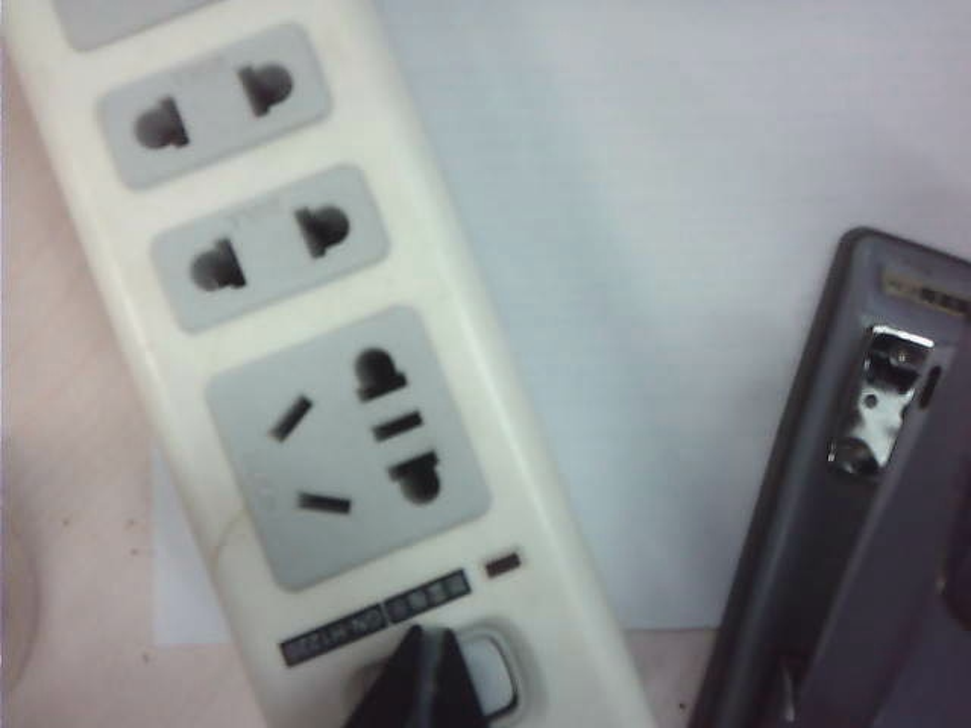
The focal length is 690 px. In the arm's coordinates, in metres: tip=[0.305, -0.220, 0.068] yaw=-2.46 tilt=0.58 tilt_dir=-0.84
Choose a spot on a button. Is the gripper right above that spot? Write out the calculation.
Button: at (490, 674)
Where the gripper would land: (437, 624)
Offset right in the image ~ 0.007 m
Offset up in the image ~ -0.007 m
Image right, in the arm's axes = (cos(yaw), sin(yaw)) = (cos(-2.46), sin(-2.46)) = (-0.777, -0.630)
Image up, in the arm's axes = (-sin(yaw), cos(yaw)) = (0.630, -0.777)
Move = offset right * image right + offset up * image up = 0.007 * (-0.777, -0.630) + (-0.007) * (0.630, -0.777) = (-0.010, 0.001) m
Goal = tip + move = (0.305, -0.220) + (-0.010, 0.001) = (0.295, -0.219) m
Distance to move = sqrt((-0.010)**2 + 0.001**2) = 0.010 m
Lined up (within 0.02 m)? 0.010 < 0.02, so yes
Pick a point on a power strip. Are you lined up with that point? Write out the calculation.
Power strip: at (254, 190)
Where the gripper would land: (437, 624)
Offset right in the image ~ -0.029 m
Offset up in the image ~ 0.064 m
Image right, in the arm's axes = (cos(yaw), sin(yaw)) = (cos(-2.46), sin(-2.46)) = (-0.777, -0.630)
Image up, in the arm's axes = (-sin(yaw), cos(yaw)) = (0.630, -0.777)
Move = offset right * image right + offset up * image up = -0.029 * (-0.777, -0.630) + 0.064 * (0.630, -0.777) = (0.063, -0.031) m
Goal = tip + move = (0.305, -0.220) + (0.063, -0.031) = (0.368, -0.251) m
Distance to move = sqrt(0.063**2 + (-0.031)**2) = 0.070 m
Lined up (within 0.02 m)? 0.070 >= 0.02, so no
